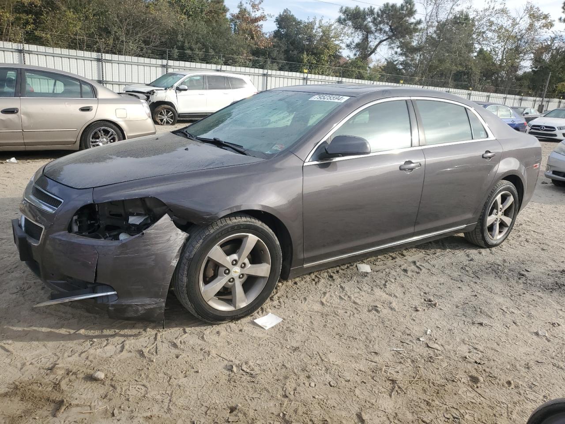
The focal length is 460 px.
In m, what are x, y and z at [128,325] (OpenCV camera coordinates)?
(-1.08, 0.79, 3.21)

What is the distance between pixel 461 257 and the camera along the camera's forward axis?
15.9 ft

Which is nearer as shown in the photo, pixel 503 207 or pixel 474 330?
pixel 474 330

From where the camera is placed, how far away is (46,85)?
24.4 feet

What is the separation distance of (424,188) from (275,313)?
175cm

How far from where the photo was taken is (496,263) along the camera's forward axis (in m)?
4.76

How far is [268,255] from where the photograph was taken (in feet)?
10.9

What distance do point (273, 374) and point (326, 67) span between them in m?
33.7

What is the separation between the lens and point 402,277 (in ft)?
14.0

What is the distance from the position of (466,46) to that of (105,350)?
162ft

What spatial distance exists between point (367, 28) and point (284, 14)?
38.1 ft

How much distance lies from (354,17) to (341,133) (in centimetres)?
4971

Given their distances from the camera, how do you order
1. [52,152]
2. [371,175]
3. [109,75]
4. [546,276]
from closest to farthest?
1. [371,175]
2. [546,276]
3. [52,152]
4. [109,75]

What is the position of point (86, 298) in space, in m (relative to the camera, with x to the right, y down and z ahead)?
(-1.21, 0.53, 2.83)

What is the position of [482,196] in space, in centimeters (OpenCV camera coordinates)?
(203, -15, 466)

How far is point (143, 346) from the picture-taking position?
2984 mm

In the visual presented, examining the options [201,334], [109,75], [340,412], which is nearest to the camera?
[340,412]

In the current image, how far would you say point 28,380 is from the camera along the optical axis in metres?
2.60

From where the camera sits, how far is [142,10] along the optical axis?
26.6 metres

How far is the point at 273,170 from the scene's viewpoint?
3.30 m

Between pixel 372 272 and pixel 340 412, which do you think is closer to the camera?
pixel 340 412

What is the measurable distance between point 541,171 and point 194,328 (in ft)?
35.3

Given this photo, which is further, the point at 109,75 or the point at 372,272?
the point at 109,75
